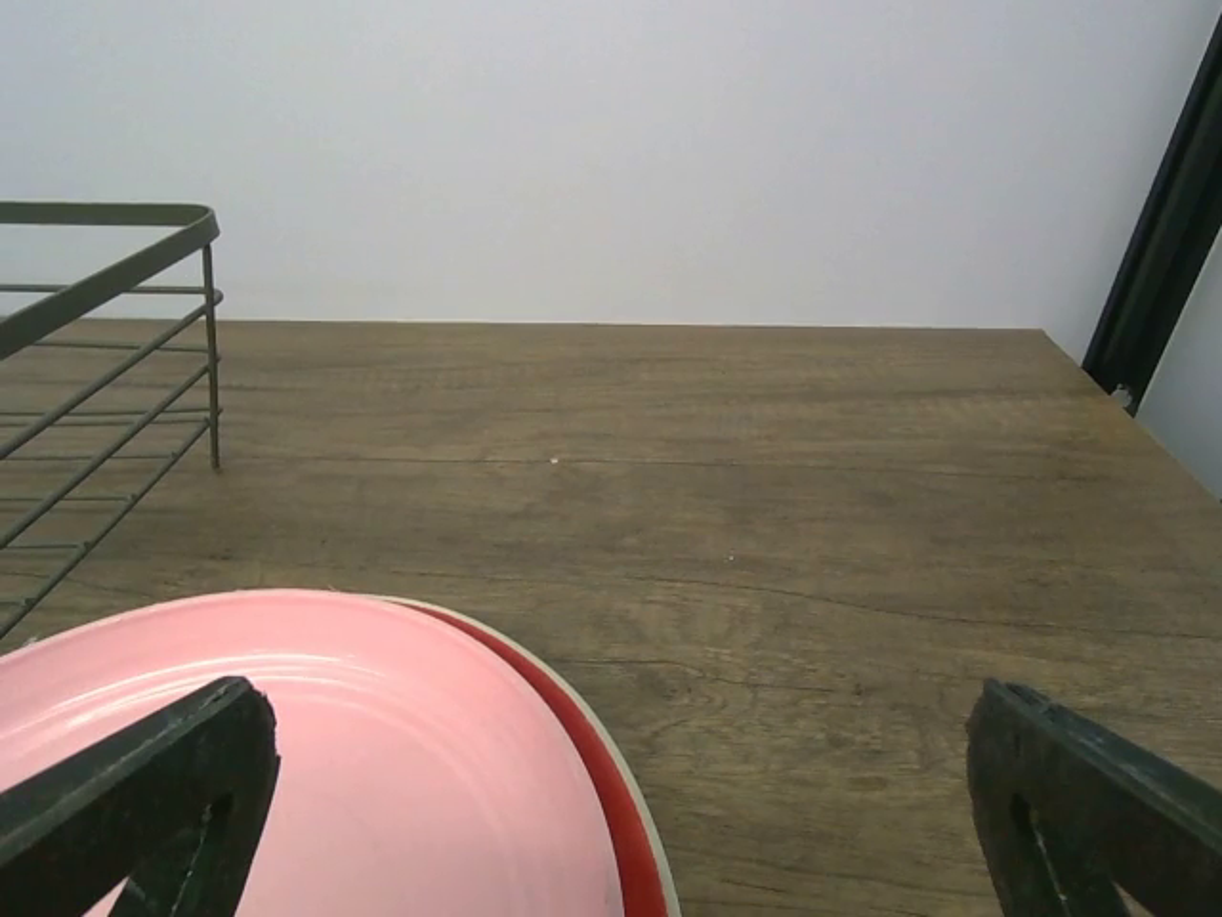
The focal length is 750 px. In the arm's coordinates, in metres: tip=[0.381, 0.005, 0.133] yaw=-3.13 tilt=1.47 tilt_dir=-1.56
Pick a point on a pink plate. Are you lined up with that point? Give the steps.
Pink plate: pixel (434, 791)
Where the gripper would land if lowered straight down: below the image
Offset right in the image ≈ -0.048 m
Offset up in the image ≈ 0.057 m
Image right, in the arm's axes = (cos(yaw), sin(yaw)) = (cos(-3.13), sin(-3.13)) = (-1.000, -0.012)
Image up, in the arm's axes = (-sin(yaw), cos(yaw)) = (0.012, -1.000)
Move = offset right · image right + offset up · image up = -0.048 · (-1.000, -0.012) + 0.057 · (0.012, -1.000) = (0.049, -0.056) m
Goal = tip + move = (0.381, 0.005) + (0.049, -0.056) = (0.430, -0.051) m
Length of the move = √(0.049² + (-0.056)²) = 0.074 m
Lined up (within 0.02 m)? 0.074 ≥ 0.02, so no
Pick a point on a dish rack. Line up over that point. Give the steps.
Dish rack: pixel (31, 329)
Where the gripper would land if lowered straight down: below the image
Offset right in the image ≈ -0.186 m
Offset up in the image ≈ 0.154 m
Image right, in the arm's axes = (cos(yaw), sin(yaw)) = (cos(-3.13), sin(-3.13)) = (-1.000, -0.012)
Image up, in the arm's axes = (-sin(yaw), cos(yaw)) = (0.012, -1.000)
Move = offset right · image right + offset up · image up = -0.186 · (-1.000, -0.012) + 0.154 · (0.012, -1.000) = (0.188, -0.152) m
Goal = tip + move = (0.381, 0.005) + (0.188, -0.152) = (0.569, -0.147) m
Length of the move = √(0.188² + (-0.152)²) = 0.242 m
Lined up already (within 0.02 m)? 0.242 ≥ 0.02, so no
